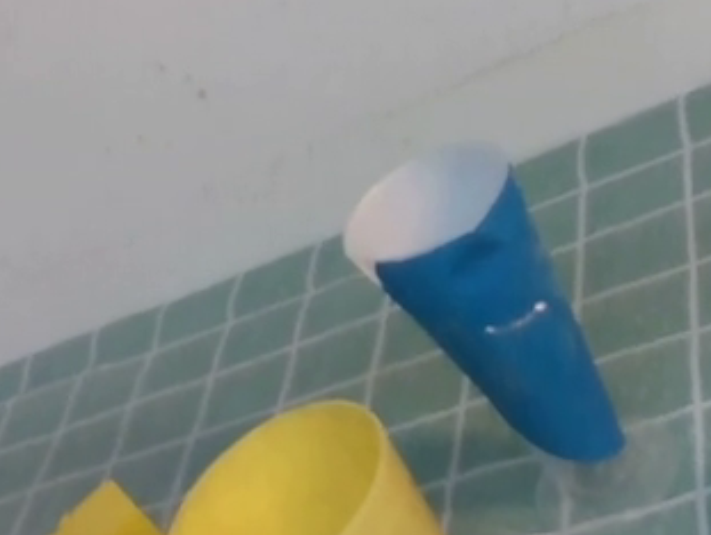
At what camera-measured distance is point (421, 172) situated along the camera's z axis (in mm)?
406

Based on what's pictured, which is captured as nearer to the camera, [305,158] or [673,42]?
[673,42]

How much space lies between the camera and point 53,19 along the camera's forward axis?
602 mm

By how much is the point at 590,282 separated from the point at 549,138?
0.343 feet

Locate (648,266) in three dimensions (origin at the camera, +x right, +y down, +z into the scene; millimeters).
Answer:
(109, -1, 510)

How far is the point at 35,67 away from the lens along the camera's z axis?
0.62 metres

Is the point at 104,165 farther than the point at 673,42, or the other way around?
the point at 104,165

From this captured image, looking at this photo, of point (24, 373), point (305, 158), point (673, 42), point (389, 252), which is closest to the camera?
point (389, 252)

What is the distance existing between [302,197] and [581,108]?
0.444 feet

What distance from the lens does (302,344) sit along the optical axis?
0.60 metres

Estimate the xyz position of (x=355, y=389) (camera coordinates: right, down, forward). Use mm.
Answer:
(0, 49, 552)

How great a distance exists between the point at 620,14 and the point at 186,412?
24.9cm

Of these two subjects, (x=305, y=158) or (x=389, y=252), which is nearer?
(x=389, y=252)

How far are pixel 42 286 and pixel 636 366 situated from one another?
1.116 feet

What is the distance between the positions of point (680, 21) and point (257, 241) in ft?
0.72

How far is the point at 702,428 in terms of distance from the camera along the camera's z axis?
1.423ft

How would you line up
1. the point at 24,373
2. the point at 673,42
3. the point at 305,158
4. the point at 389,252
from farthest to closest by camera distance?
the point at 24,373, the point at 305,158, the point at 673,42, the point at 389,252

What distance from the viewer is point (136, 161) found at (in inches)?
25.28

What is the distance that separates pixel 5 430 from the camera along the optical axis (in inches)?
26.74

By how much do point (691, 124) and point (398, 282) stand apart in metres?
0.23

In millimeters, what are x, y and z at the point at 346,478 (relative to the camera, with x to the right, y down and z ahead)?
(-3, 64, 413)

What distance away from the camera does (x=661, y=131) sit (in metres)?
0.57

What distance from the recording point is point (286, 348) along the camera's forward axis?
601mm
